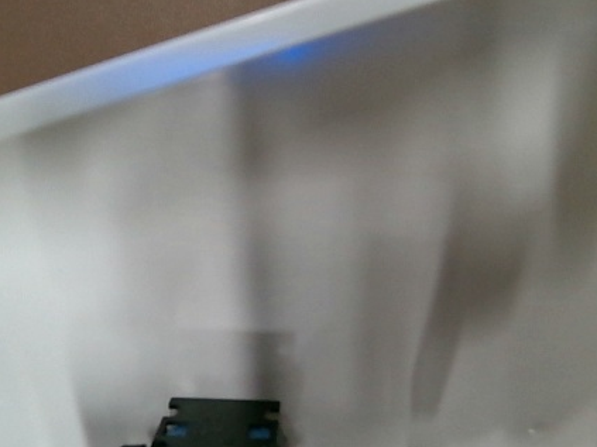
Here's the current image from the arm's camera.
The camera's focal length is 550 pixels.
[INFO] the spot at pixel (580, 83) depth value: 13.0 cm.
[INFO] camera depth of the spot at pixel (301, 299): 14.9 cm.
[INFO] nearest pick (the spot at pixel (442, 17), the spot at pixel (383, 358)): The spot at pixel (442, 17).
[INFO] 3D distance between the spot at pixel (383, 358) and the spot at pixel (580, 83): 8.8 cm.
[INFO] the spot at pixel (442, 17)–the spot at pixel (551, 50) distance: 2.7 cm.
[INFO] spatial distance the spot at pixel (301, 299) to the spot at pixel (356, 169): 3.9 cm.
